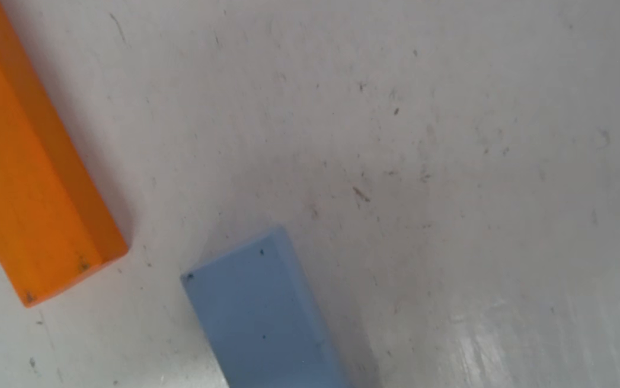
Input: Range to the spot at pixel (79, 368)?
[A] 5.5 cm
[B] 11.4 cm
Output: B
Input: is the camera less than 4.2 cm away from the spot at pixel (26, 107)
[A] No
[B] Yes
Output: A
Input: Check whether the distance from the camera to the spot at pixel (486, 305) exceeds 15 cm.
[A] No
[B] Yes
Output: A
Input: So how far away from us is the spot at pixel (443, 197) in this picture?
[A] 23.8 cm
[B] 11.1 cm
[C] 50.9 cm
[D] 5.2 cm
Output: B
